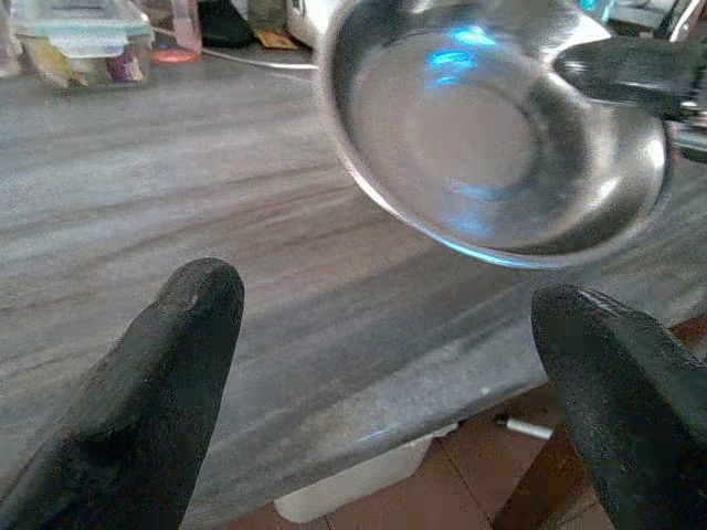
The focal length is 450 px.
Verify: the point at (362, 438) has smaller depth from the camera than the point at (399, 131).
Yes.
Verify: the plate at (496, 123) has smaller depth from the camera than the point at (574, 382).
No.
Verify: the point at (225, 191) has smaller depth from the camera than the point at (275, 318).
No.
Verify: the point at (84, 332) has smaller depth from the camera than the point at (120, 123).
Yes.
